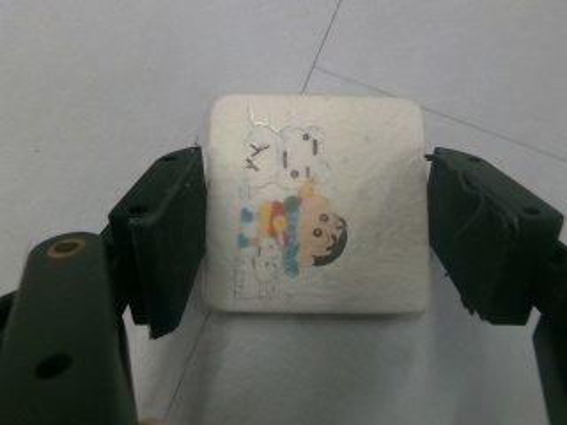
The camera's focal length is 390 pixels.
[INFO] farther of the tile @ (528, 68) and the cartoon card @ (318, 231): The tile
